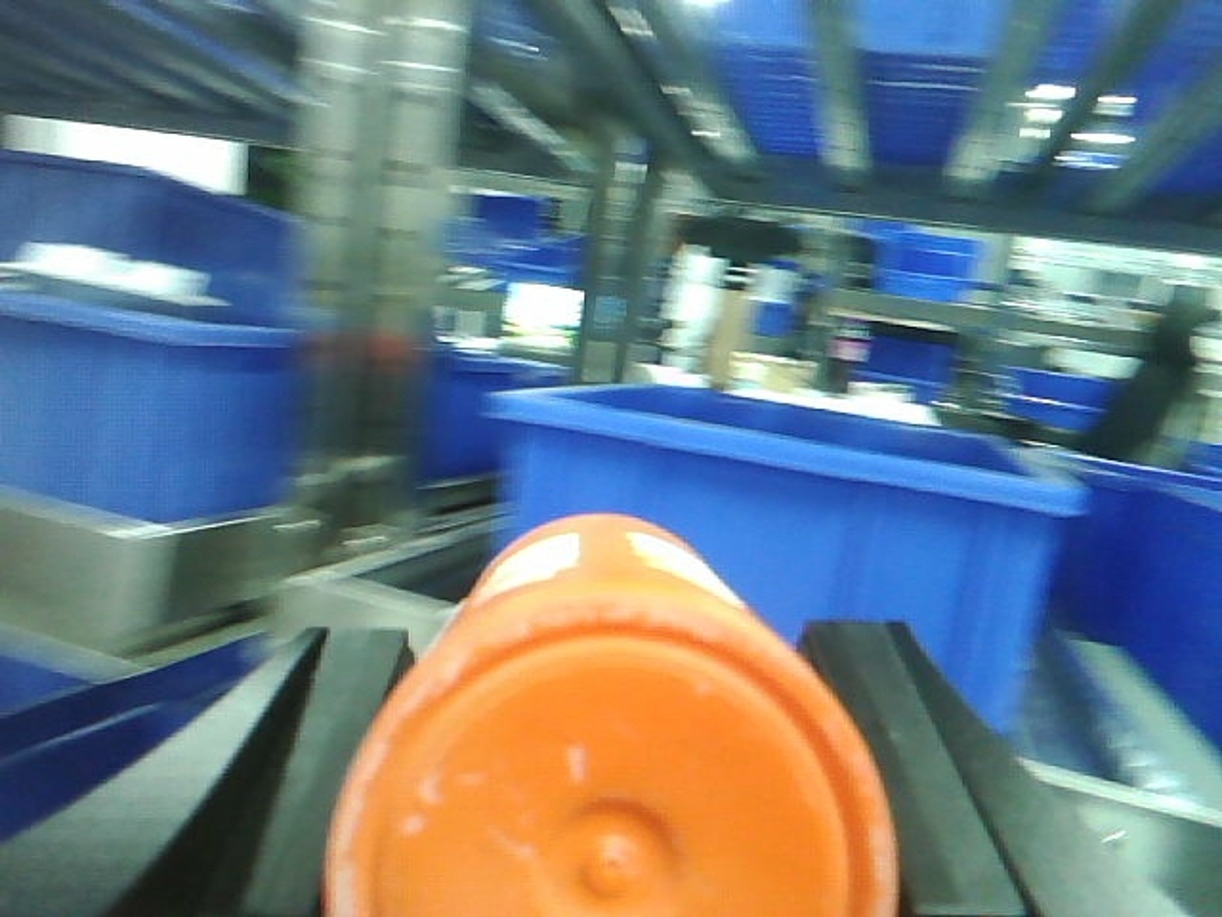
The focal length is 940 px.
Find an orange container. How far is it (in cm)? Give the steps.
Pixel: (608, 744)
Edge pixels: (379, 716), (846, 716)
Size in pixels = 846 - 379 = 467 px
Real size ≈ 4.0 cm
Depth = focal length · real size / size in pixels = 940 · 4.0 / 467 = 8.1 cm
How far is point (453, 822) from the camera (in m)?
0.078
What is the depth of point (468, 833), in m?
0.079
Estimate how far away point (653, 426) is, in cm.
57.4
